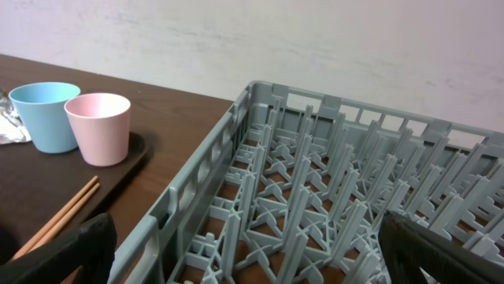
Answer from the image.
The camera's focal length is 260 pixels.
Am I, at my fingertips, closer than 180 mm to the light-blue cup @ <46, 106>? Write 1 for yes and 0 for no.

0

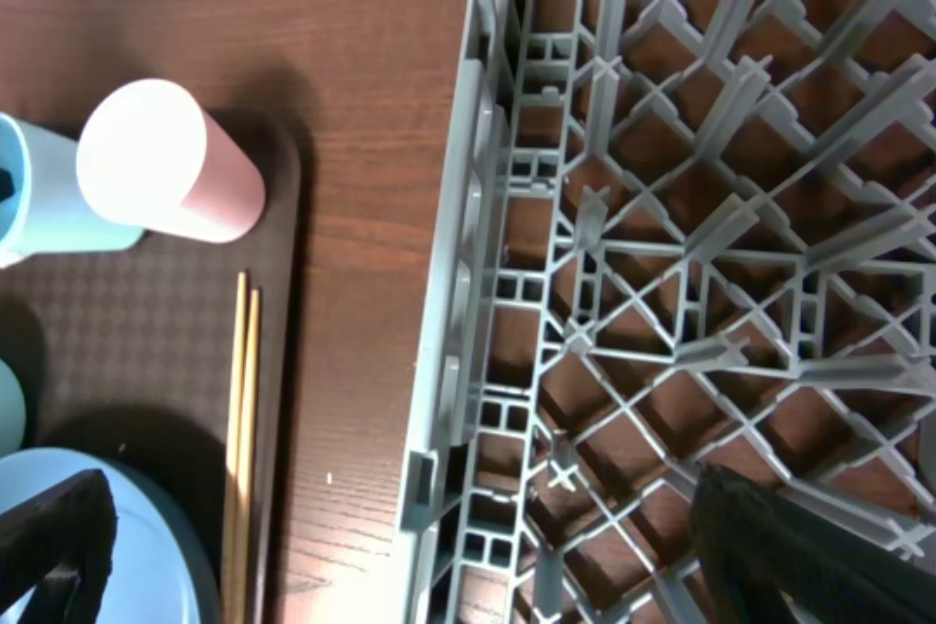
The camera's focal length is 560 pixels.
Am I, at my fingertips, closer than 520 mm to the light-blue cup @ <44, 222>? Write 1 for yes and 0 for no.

1

